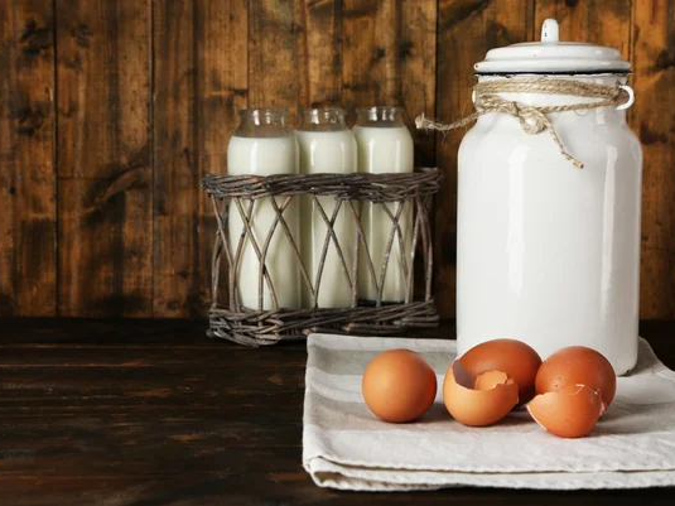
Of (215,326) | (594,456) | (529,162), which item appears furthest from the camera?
(215,326)

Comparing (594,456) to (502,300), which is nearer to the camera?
(594,456)

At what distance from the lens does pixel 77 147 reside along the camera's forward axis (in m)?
1.41

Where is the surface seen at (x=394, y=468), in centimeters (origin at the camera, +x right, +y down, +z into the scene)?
(4, 17, 76)

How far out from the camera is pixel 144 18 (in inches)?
54.5

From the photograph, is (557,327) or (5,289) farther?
(5,289)

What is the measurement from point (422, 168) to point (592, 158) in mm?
385

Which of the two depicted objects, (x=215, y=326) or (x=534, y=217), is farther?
(x=215, y=326)

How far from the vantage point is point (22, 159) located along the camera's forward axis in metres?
1.41

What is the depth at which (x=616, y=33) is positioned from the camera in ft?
4.56

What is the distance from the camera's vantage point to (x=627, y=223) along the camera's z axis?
1.02 m

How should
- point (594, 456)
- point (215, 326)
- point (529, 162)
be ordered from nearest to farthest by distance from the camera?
1. point (594, 456)
2. point (529, 162)
3. point (215, 326)

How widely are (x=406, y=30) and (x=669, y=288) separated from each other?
0.54 m

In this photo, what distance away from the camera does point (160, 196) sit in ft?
4.65

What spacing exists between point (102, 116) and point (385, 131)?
16.3 inches

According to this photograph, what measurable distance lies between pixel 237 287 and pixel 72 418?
1.19 feet

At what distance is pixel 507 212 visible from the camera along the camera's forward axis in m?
1.01

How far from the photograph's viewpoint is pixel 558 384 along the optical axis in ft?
2.74

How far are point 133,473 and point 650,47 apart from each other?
978mm

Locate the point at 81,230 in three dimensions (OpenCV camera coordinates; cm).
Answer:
(-37, -3, 142)

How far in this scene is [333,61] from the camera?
4.58ft

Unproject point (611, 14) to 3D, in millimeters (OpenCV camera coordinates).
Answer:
(387, -337, 1387)

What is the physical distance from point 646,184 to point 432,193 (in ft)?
1.15
